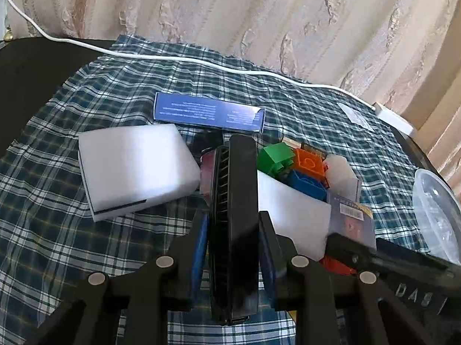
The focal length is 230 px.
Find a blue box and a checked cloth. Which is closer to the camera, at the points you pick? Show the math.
Blue box: at (172, 108), depth ≈ 18.9 cm
Checked cloth: at (38, 203), depth ≈ 12.6 cm
Comparison: 12.6 < 18.9
Closer: checked cloth
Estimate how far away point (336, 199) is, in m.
0.197
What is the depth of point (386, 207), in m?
0.242
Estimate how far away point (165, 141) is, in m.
0.177
